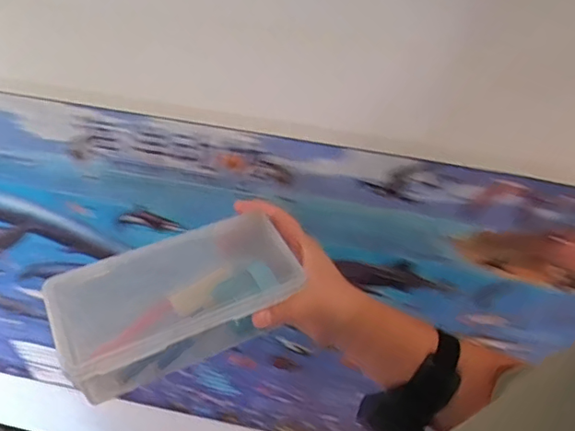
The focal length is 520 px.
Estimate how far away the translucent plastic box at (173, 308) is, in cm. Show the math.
Edges: (56, 351), (302, 266)
Real size ~ 21.3 cm
Size in the image = sqrt((302 - 56)**2 + (351 - 266)**2) = 260 px
Depth = focal length * real size / size in the image = 520 * 21.3 / 260 = 42.6 cm
